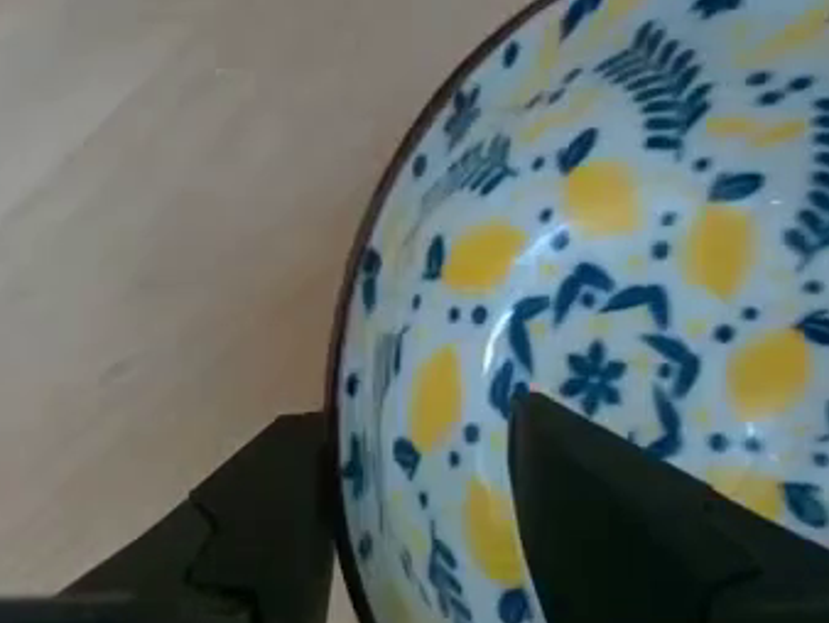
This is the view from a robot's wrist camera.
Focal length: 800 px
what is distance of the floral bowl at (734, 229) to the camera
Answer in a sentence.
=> From the lens, the floral bowl is about 14.1 cm away.
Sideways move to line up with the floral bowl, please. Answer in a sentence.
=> Laterally, the floral bowl lies away from the gripper tips by 6.0 cm to the right.
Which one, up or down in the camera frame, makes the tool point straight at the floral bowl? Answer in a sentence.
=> In the wrist camera frame, the gripper points at the floral bowl by going up.
